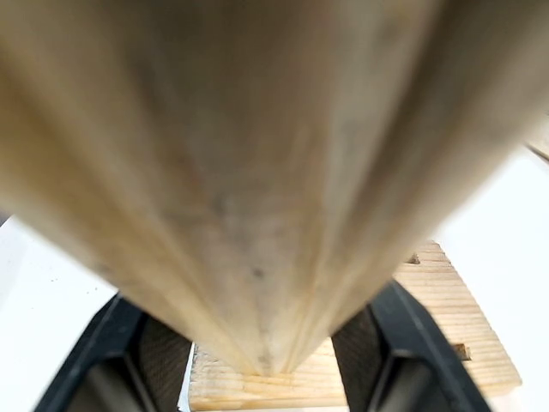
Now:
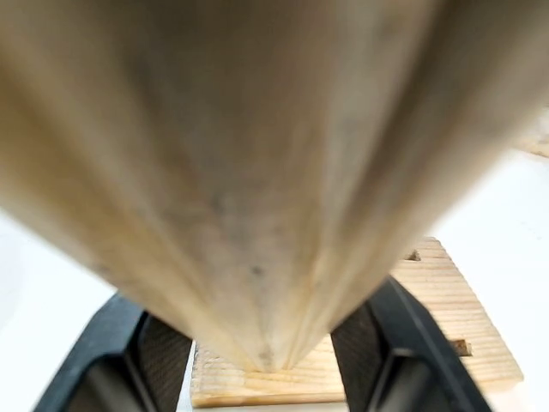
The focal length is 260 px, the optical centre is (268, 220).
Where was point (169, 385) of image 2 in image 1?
on the gripper
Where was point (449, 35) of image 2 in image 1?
on the gripper
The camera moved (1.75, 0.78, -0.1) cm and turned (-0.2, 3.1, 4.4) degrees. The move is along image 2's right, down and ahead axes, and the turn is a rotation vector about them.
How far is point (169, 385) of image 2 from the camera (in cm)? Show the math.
Same point in image 1: it moves with the camera, so can't triangulate
Depth ≈ 7.0 cm
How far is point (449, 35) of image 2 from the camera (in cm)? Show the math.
Same point in image 1: it moves with the camera, so can't triangulate
Depth ≈ 3.5 cm
